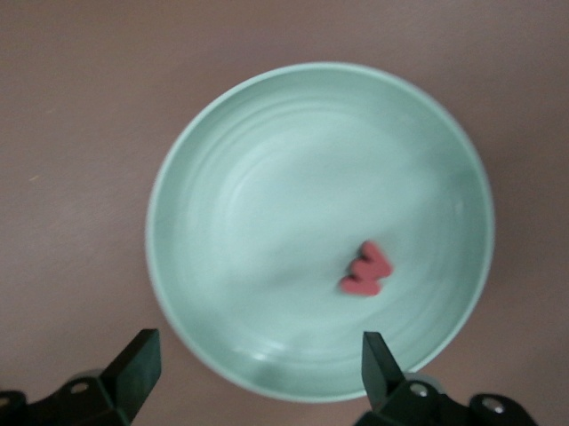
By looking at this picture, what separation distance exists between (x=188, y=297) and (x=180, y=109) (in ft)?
0.380

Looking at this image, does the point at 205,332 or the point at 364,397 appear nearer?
the point at 205,332

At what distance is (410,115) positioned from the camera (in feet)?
0.641

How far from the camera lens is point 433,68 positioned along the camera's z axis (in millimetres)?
210

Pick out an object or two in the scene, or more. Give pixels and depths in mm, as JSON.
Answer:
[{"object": "green plate", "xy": [267, 205], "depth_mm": 214}]

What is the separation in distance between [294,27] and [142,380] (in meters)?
0.201

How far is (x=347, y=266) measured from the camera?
221 millimetres

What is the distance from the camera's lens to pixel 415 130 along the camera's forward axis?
200 mm

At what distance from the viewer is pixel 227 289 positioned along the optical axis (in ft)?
0.716

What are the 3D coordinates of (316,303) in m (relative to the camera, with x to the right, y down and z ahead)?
(0.020, 0.058, 0.224)

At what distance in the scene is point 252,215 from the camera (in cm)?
21.5

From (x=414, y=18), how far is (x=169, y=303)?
8.85 inches

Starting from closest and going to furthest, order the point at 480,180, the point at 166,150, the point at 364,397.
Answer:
the point at 480,180, the point at 166,150, the point at 364,397

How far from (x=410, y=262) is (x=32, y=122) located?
25.3cm

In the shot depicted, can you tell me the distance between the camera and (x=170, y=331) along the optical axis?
23.1cm

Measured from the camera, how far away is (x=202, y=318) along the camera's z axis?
21.3 cm

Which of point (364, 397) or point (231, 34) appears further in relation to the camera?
point (364, 397)

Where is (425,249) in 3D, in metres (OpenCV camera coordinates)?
(0.088, 0.023, 0.218)
